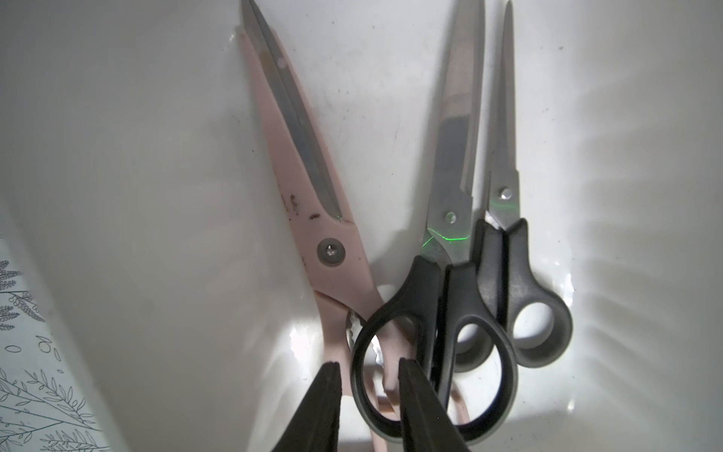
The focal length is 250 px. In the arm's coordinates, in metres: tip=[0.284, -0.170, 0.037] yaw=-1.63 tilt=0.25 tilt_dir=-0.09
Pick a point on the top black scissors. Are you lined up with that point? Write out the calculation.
Top black scissors: at (488, 286)
Spot straight below the gripper: (366, 350)
Error right in the picture ≈ 0.051 m
Error up in the picture ≈ 0.024 m
Picture right, in the arm's axes = (cos(yaw), sin(yaw)) = (cos(-1.63), sin(-1.63)) = (-0.059, -0.998)
Picture up, in the arm's axes = (-sin(yaw), cos(yaw)) = (0.998, -0.059)
Move = error right × picture right + error up × picture up = 0.051 × (-0.059, -0.998) + 0.024 × (0.998, -0.059) = (0.021, -0.052) m
Target = tip + move = (0.284, -0.170) + (0.021, -0.052) = (0.305, -0.222) m
Length of the move = √(0.021² + (-0.052)²) = 0.056 m
Lined up (within 0.02 m)? 0.056 ≥ 0.02, so no
